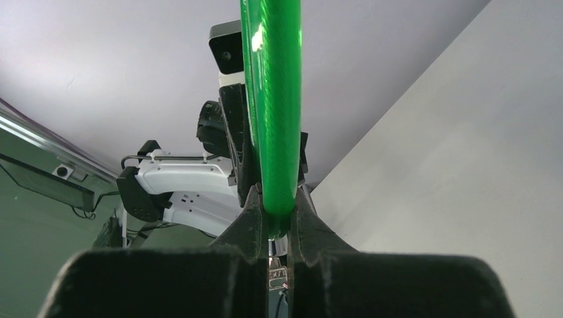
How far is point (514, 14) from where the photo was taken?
56.9cm

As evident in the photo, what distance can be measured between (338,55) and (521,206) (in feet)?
1.715

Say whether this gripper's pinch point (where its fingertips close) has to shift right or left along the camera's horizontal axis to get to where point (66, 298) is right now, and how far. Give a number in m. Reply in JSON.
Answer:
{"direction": "left", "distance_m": 0.022}

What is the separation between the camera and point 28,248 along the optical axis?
47.50 inches

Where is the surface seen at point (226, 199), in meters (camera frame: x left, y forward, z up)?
(0.109, 0.548, -0.078)

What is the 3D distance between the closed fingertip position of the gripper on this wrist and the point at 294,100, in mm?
79

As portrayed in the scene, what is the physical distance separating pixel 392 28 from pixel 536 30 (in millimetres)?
293

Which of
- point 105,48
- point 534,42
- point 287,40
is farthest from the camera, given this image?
point 105,48

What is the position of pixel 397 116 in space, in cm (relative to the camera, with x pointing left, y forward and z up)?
(-27.8, 69.9, 10.4)

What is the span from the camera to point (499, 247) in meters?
0.360

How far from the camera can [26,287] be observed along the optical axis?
3.993 ft

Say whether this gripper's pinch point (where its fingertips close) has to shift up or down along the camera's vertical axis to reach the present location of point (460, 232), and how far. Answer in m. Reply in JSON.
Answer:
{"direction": "down", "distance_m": 0.090}

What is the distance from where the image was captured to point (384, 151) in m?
0.664

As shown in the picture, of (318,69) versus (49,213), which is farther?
(49,213)

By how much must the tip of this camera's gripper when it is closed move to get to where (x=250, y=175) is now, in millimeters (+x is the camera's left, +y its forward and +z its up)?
(23, 64, 4)

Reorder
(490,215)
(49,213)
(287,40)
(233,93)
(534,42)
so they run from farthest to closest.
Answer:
(49,213) > (534,42) > (490,215) > (233,93) > (287,40)

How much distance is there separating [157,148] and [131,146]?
356mm

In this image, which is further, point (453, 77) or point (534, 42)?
point (453, 77)

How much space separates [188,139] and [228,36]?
587 mm

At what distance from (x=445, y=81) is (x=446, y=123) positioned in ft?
0.428

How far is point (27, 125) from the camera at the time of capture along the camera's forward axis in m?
0.721

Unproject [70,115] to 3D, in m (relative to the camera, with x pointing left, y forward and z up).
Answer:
(0.556, 0.736, 0.114)

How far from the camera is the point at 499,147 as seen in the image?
437 millimetres

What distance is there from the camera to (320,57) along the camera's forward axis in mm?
735

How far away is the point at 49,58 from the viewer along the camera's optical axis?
26.36 inches

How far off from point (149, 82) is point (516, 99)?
2.521ft

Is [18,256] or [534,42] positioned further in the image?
[18,256]
